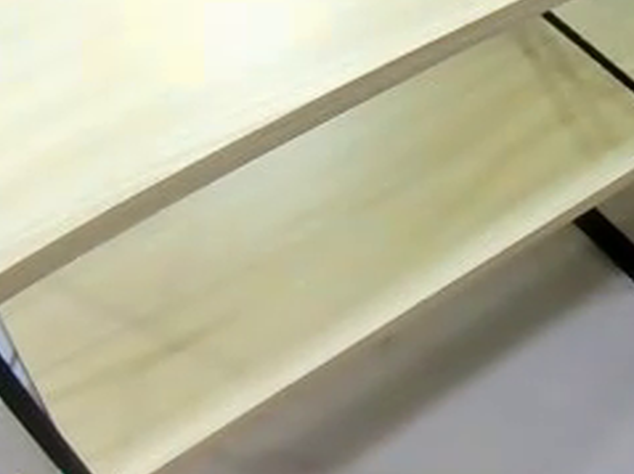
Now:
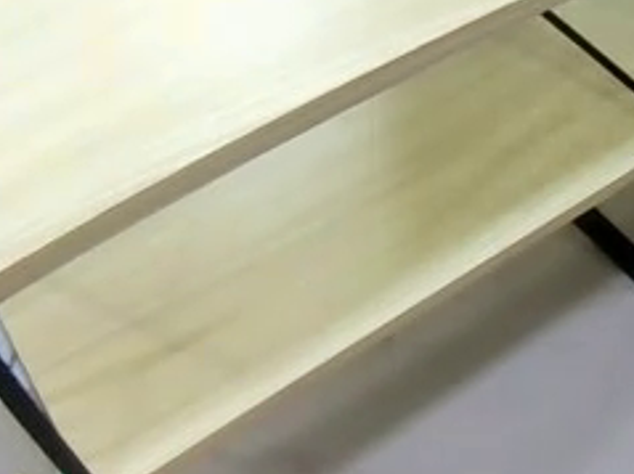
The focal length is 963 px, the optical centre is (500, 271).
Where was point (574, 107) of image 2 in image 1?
[574, 107]
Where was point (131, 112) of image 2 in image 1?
[132, 112]
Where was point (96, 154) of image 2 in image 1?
[98, 154]
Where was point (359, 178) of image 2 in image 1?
[360, 179]
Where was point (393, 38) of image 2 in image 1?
[394, 38]
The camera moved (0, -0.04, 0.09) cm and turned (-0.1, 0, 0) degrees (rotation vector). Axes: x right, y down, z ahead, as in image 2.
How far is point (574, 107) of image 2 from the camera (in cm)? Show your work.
Same point in image 1: (574, 107)
Lens distortion: small
With the camera's turn undone = (574, 107) rotated by (0.1, 0, 0) degrees = (574, 105)
Disparity in y = 105 - 107 = -2 px, too small to triangulate
Estimated depth ≈ 59.6 cm
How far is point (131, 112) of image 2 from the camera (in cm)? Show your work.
Same point in image 1: (132, 112)
Lens distortion: too large to triangulate
Estimated depth ≈ 33.4 cm
